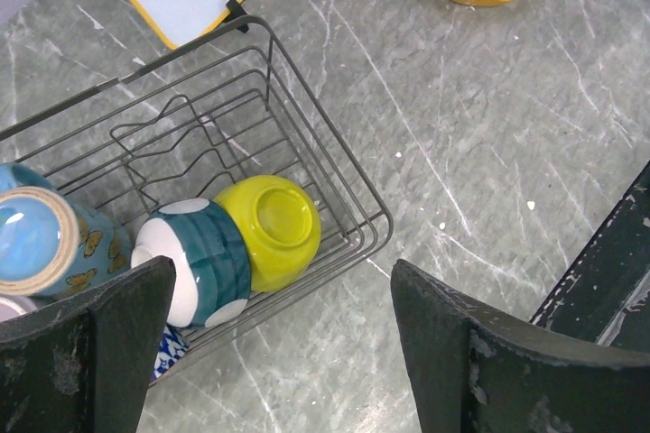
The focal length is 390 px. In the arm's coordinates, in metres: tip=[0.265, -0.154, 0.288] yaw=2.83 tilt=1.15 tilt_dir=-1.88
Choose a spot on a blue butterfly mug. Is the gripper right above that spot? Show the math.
Blue butterfly mug: pixel (32, 244)
Spot straight below the gripper: (292, 301)
Gap right in the image: about -0.194 m
Gap up in the image: about 0.033 m
Image right, in the arm's axes = (cos(yaw), sin(yaw)) = (cos(2.83), sin(2.83)) = (-0.952, 0.307)
Image up, in the arm's axes = (-sin(yaw), cos(yaw)) = (-0.307, -0.952)
Move = gap right * image right + gap up * image up = -0.194 * (-0.952, 0.307) + 0.033 * (-0.307, -0.952) = (0.175, -0.091) m
New position = tip + move = (0.265, -0.154) + (0.175, -0.091) = (0.440, -0.245) m
Distance to move = sqrt(0.175^2 + (-0.091)^2) = 0.197 m
Lined up (within 0.02 m)? 0.197 >= 0.02, so no
